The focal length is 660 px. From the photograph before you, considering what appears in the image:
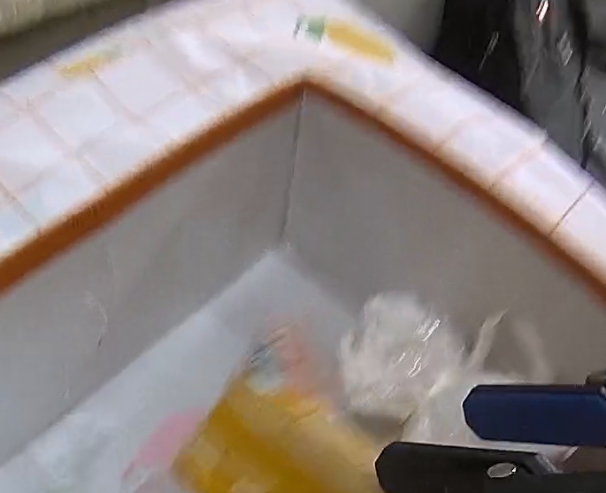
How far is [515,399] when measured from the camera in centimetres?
18.8

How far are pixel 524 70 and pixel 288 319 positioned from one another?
2.009ft

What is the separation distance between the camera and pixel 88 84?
425 mm

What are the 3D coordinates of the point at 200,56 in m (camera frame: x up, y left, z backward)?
(0.139, 0.068, -0.461)

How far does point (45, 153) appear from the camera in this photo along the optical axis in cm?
38.8

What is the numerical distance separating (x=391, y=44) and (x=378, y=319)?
1.110 ft

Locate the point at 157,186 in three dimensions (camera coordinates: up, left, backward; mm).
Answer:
(23, 53, -240)

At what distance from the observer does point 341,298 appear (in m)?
0.34

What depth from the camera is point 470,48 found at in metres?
0.83

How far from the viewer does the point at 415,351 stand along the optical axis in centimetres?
25.6

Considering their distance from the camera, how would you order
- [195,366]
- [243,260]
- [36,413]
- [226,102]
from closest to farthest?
[36,413], [195,366], [243,260], [226,102]

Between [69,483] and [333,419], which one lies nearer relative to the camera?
[333,419]

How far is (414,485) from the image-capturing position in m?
0.17

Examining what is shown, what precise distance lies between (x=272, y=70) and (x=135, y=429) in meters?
0.29

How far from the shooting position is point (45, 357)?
0.24 metres

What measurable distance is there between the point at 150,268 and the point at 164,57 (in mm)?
235

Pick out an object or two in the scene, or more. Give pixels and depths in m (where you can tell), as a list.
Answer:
- crumpled clear plastic bag (401, 351)
- yellow snack bag (277, 458): 0.209 m

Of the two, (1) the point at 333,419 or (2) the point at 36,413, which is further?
(2) the point at 36,413
